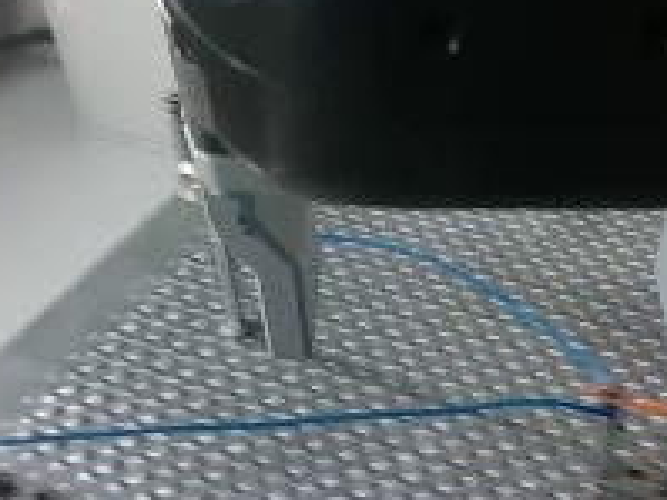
Depth order question: does pixel 430,370 come after pixel 353,233 going away from the camera?
No.
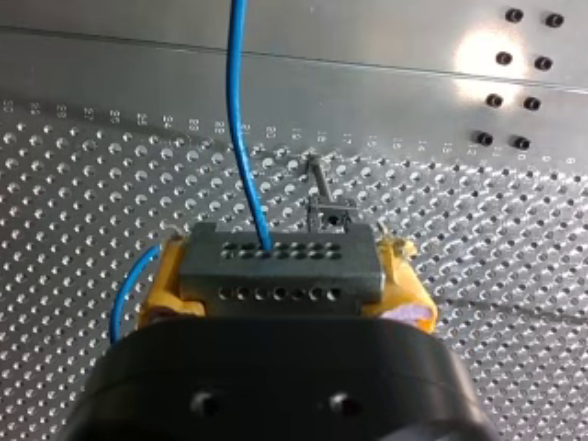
Depth order question: does pixel 486,37 come after pixel 563,322 going away from the camera?
No.
